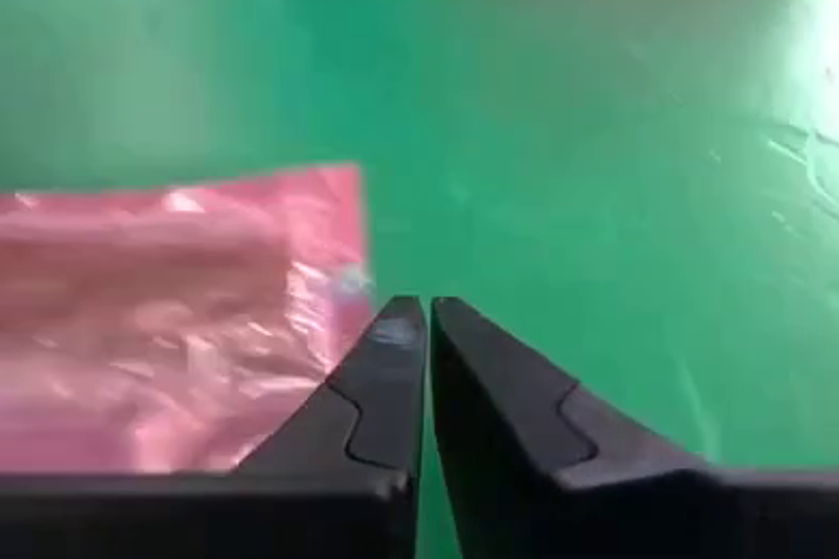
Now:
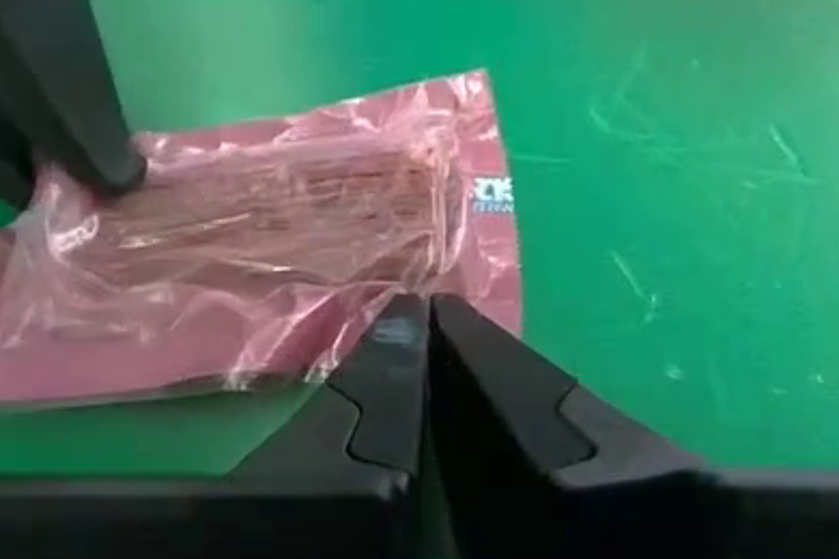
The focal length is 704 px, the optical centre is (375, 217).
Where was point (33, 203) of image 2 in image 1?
moved
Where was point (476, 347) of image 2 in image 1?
on the gripper
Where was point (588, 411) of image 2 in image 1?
on the gripper
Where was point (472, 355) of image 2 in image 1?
on the gripper
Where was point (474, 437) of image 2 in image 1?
on the gripper
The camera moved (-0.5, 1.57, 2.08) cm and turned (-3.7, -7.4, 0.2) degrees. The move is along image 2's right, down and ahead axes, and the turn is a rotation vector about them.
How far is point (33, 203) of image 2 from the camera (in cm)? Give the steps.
In image 1: it moved, so can't triangulate
Depth by eye ≈ 12.5 cm
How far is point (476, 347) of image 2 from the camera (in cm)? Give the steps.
In image 1: it moves with the camera, so can't triangulate
Depth by eye ≈ 8.7 cm
